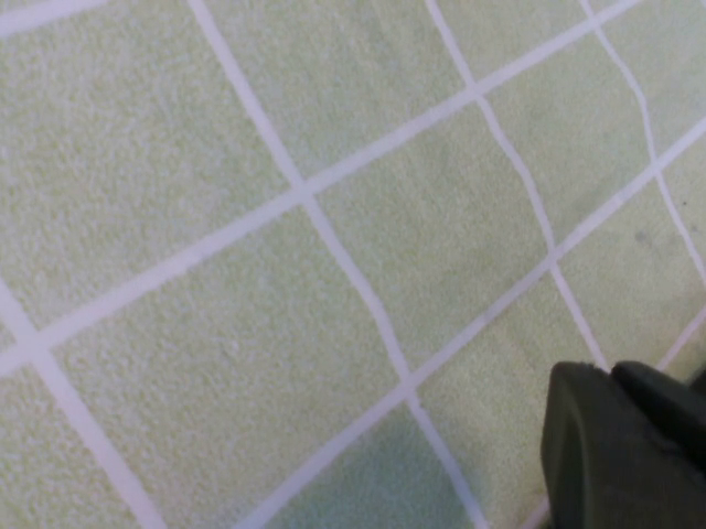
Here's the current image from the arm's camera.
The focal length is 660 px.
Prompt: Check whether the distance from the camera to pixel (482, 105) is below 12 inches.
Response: Yes

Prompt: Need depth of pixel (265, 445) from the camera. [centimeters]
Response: 10.3 centimeters or so.

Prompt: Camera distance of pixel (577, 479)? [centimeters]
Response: Maybe 9.5 centimeters.

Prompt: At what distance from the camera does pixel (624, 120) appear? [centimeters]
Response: The camera is 16.1 centimeters from pixel (624, 120).

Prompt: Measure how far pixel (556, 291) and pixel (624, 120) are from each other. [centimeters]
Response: It comes to 5.0 centimeters.

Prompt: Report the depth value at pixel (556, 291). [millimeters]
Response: The depth is 142 millimeters.

